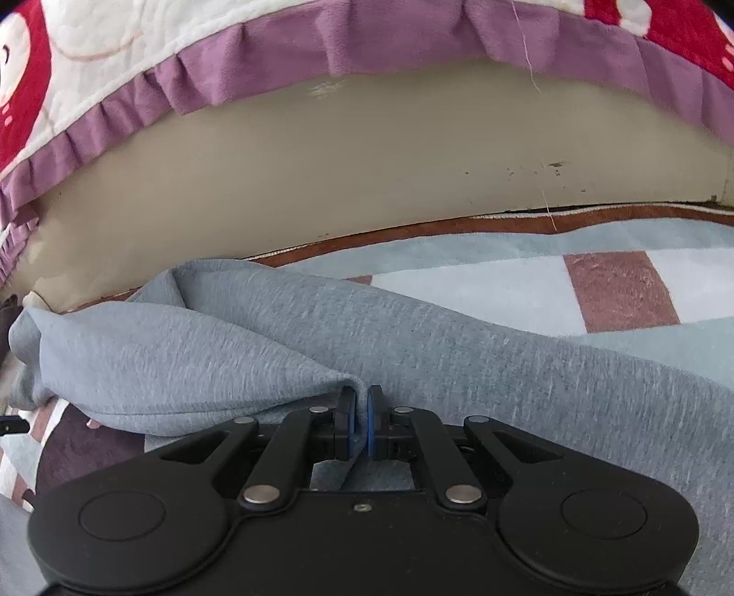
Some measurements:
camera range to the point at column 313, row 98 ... 21 centimeters.
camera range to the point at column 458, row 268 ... 23 centimeters.
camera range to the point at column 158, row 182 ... 29 centimeters.
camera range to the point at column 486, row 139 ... 22 centimeters.
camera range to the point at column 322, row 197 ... 28 centimeters.
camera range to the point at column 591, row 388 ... 12 centimeters.
